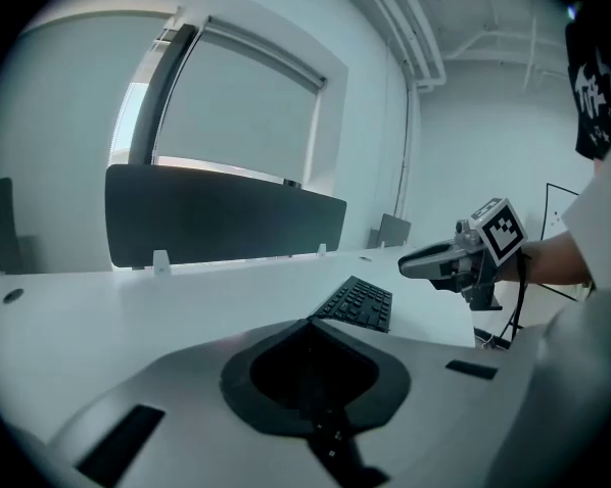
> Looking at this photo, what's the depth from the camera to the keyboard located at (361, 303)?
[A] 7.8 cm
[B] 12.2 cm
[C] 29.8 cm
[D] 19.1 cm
C
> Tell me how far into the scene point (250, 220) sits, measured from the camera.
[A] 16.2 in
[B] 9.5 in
A
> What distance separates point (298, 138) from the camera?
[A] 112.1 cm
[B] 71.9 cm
B
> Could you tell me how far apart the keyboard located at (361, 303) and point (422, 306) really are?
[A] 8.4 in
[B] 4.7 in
A
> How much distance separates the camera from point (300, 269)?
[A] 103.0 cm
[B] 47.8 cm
B
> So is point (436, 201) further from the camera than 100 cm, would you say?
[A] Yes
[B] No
A
